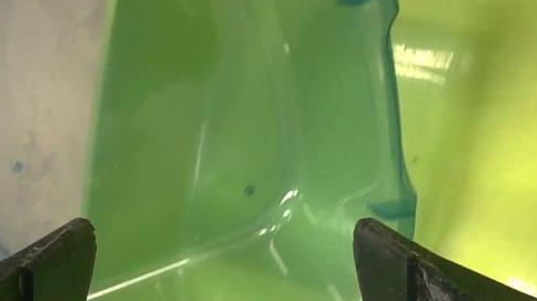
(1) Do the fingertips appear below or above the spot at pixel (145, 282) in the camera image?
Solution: In the camera image, the fingertips are above the spot at pixel (145, 282).
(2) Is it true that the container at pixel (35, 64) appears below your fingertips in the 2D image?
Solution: No.
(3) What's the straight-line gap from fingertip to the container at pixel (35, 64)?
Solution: It measures 16.1 inches.
